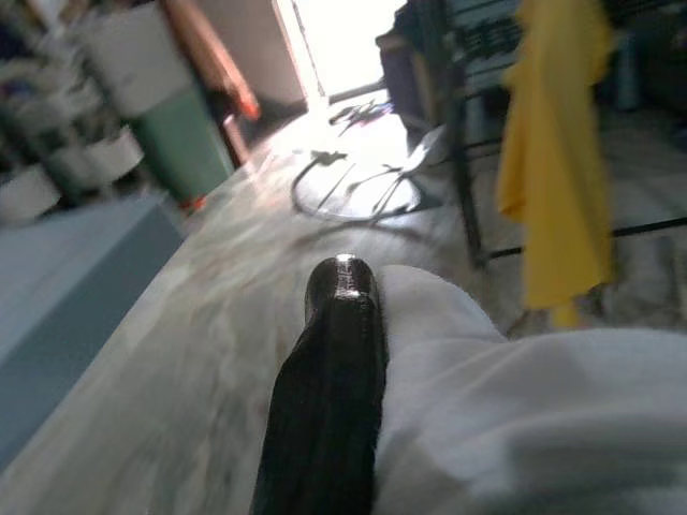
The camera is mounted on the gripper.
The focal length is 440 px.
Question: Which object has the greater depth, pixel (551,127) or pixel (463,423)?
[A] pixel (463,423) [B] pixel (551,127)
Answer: B

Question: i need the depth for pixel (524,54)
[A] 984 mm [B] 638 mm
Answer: B

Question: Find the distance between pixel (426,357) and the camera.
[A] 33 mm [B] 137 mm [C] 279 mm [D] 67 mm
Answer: D

